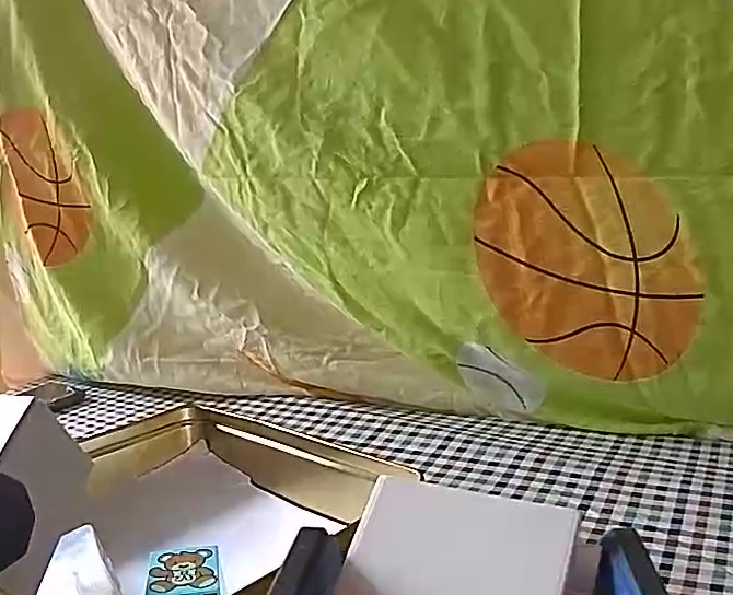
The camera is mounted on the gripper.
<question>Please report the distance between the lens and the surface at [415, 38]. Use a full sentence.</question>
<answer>Measured from the camera, the surface at [415, 38] is 437 millimeters away.</answer>
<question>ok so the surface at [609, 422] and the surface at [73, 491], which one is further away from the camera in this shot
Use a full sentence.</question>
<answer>Given the surface at [609, 422] and the surface at [73, 491], the farther one from the lens is the surface at [609, 422].</answer>
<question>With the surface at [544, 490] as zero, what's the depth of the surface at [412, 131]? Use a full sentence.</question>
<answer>With the surface at [544, 490] set to zero depth, the surface at [412, 131] sits at 71 millimeters.</answer>
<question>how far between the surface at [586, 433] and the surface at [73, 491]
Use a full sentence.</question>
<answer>A string stretched from the surface at [586, 433] to the surface at [73, 491] would measure 397 millimeters.</answer>
